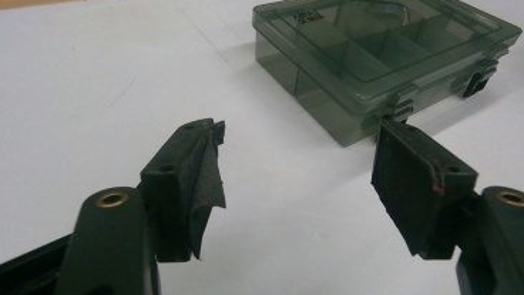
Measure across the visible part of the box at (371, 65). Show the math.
Real size ≈ 20.6 cm
Edge pixels: (274, 76), (508, 50)
Apparent size = √((508 - 274)² + (76 - 50)²) = 235 px
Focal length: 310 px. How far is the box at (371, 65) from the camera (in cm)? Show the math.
Depth = focal length × real size / apparent size = 310 × 20.6 / 235 = 27.2 cm
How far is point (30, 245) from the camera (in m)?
0.16
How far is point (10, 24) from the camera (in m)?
0.27
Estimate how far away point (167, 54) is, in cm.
27.4
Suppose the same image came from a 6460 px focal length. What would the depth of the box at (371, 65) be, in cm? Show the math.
Depth = focal length × real size / apparent size = 6460 × 20.6 / 235 = 566.3 cm
